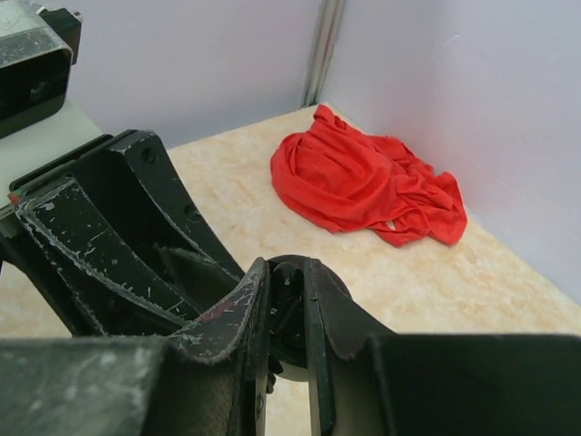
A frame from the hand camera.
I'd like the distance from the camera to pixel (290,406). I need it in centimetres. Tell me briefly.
From the viewpoint of this photo, pixel (290,406) is 44 cm away.
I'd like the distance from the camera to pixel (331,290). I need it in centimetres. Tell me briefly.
From the viewpoint of this photo, pixel (331,290) is 11 cm away.
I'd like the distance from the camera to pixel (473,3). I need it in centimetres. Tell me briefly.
From the viewpoint of this photo, pixel (473,3) is 58 cm away.
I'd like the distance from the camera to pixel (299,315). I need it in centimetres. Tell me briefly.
From the viewpoint of this photo, pixel (299,315) is 15 cm away.
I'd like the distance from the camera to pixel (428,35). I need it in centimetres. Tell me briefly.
From the viewpoint of this photo, pixel (428,35) is 66 cm away.
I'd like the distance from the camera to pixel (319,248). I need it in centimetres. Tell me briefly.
From the viewpoint of this photo, pixel (319,248) is 60 cm away.
